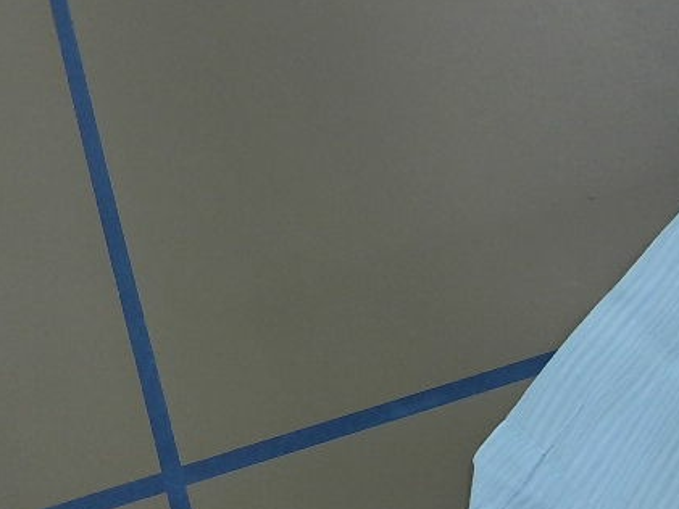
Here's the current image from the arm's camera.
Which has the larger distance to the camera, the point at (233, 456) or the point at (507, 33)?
point at (507, 33)
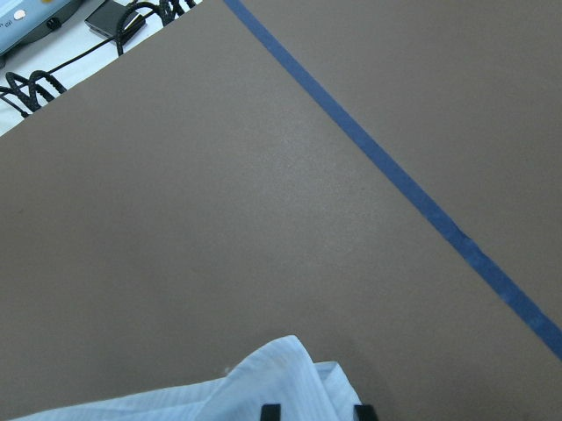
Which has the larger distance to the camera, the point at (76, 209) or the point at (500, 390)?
point at (76, 209)
